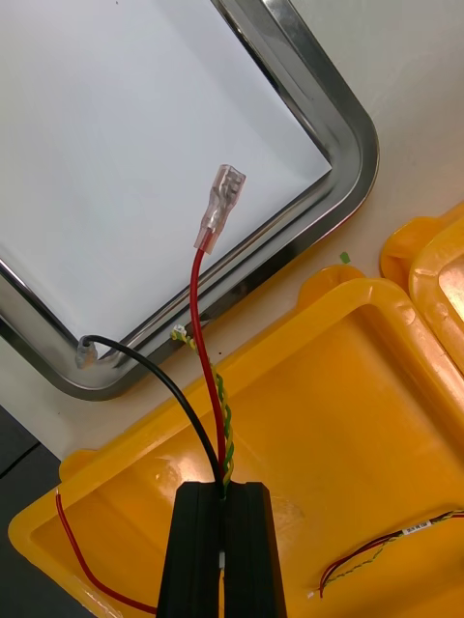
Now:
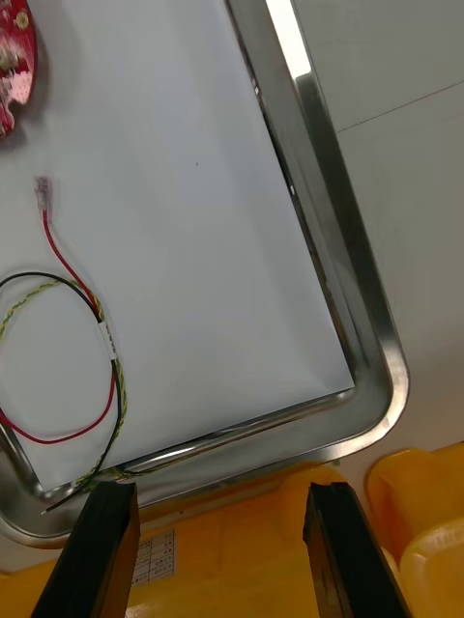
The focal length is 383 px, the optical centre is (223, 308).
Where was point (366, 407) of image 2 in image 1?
[345, 175]
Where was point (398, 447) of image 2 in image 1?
[401, 223]
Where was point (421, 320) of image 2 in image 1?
[379, 80]
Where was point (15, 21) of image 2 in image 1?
out of view
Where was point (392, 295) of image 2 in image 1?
[341, 66]
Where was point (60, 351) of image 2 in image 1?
[65, 227]
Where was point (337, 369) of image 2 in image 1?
[312, 158]
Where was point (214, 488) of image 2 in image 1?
[229, 298]
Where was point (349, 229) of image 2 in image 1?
out of view
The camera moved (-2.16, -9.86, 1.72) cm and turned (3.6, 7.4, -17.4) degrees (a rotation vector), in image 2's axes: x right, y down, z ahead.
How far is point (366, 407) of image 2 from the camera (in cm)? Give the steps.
Same point in image 1: (345, 175)
Lens distortion: small
Corrected for the turn = (345, 175) rotated by (-3.6, -7.4, 17.4) degrees = (320, 238)
Disparity in y = 238 - 407 = -169 px
Pixels from centre = 238 - 308 = -70 px
Depth = (focal length * move down - pixels from centre * move ahead) / disparity = (383 * (-9.86) - (-70) * 1.72) / (-169) = (-3776.38 - (-120.4)) / (-169) = -3655.98 / (-169) = 21.6 cm
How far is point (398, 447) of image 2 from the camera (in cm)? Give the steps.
Same point in image 1: (401, 223)
Lens distortion: small
Corrected for the turn = (401, 223) rotated by (-3.6, -7.4, 17.4) degrees = (356, 298)
Disparity in y = 298 - 447 = -149 px
Pixels from centre = 298 - 308 = -10 px
Depth = (focal length * move down - pixels from centre * move ahead) / disparity = (383 * (-9.86) - (-10) * 1.72) / (-149) = (-3776.38 - (-17.2)) / (-149) = -3759.18 / (-149) = 25.2 cm
